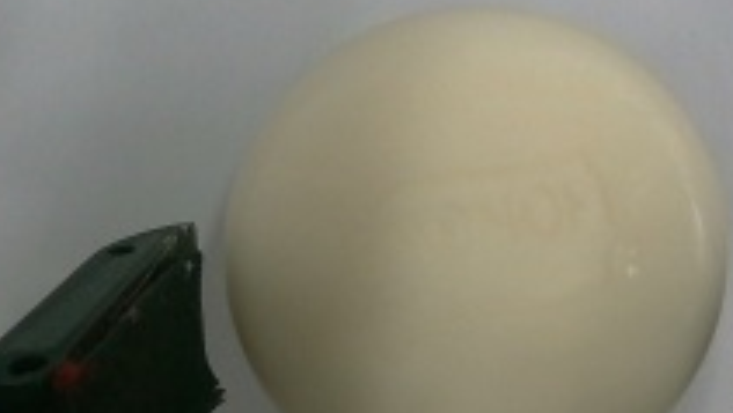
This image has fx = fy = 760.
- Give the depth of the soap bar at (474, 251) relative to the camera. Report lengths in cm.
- Roughly 9.1 cm.
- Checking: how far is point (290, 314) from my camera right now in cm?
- Maybe 9.4 cm.
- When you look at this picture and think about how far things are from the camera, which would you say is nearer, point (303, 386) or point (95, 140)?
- It's point (303, 386).
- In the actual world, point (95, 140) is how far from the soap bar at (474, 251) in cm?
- Estimated: 7.6 cm.
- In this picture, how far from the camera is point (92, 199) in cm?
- I'd say 13.5 cm.
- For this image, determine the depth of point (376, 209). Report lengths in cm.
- Depth: 9.2 cm.
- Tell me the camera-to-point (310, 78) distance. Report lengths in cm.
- 9.7 cm or so.
